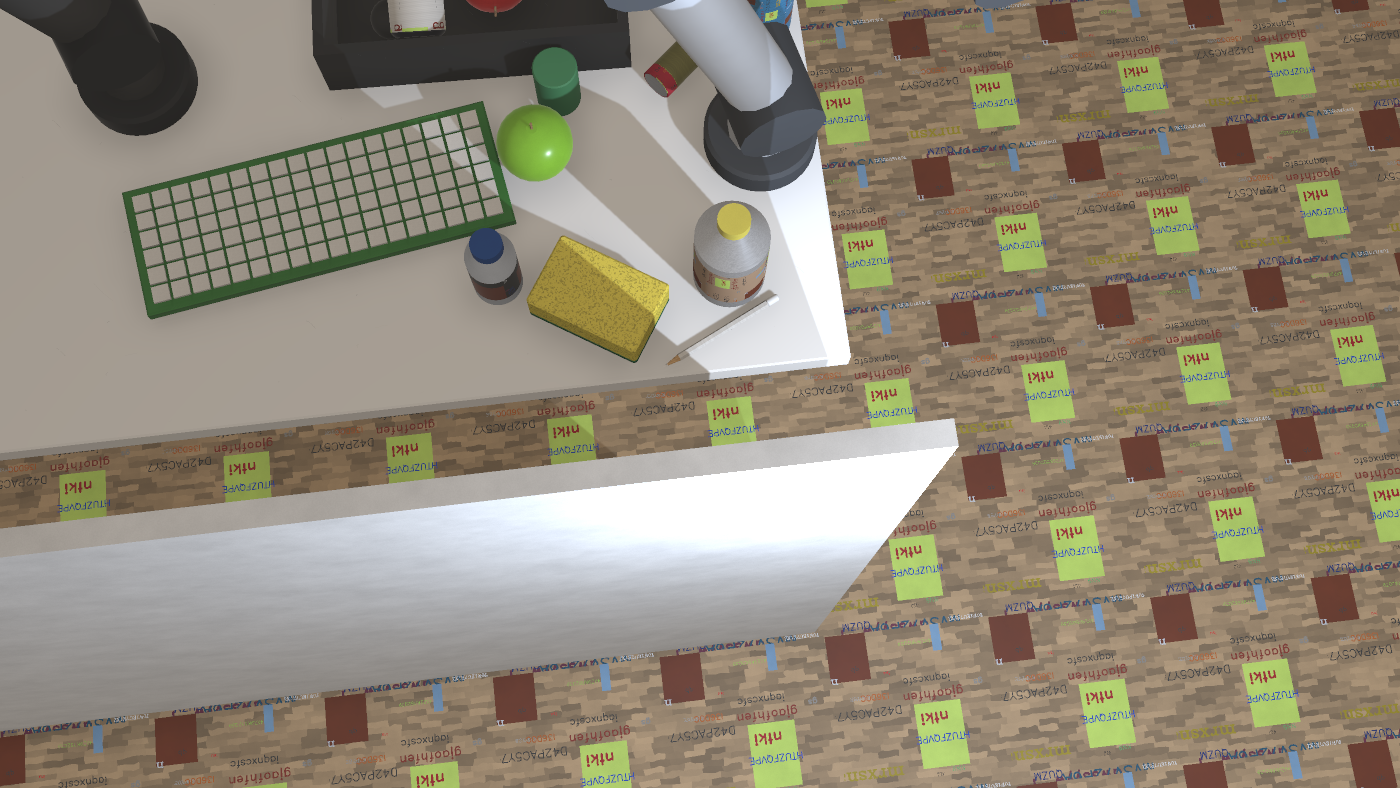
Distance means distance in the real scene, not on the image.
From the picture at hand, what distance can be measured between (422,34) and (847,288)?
101.4 centimetres

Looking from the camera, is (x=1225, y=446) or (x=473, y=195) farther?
(x=1225, y=446)

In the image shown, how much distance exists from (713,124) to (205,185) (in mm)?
493

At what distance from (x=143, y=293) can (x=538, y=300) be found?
1.238 ft

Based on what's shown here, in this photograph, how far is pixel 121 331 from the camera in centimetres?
149.9

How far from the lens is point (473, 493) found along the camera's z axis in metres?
1.087

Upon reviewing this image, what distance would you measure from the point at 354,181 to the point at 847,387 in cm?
100.2

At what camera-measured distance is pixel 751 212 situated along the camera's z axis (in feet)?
4.656

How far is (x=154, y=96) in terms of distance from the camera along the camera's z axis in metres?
1.524

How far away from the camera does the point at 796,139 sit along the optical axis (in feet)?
4.804

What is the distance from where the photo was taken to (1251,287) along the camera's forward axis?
238.9 cm

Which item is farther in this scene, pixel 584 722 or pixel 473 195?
pixel 584 722

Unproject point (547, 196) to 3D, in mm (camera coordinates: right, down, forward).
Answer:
(-149, -193, 1540)

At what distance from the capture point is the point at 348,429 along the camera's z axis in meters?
2.312

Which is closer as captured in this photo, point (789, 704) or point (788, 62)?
point (788, 62)

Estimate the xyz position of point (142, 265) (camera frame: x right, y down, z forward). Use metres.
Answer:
(-0.530, -0.122, 1.502)

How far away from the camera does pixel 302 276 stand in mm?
1504
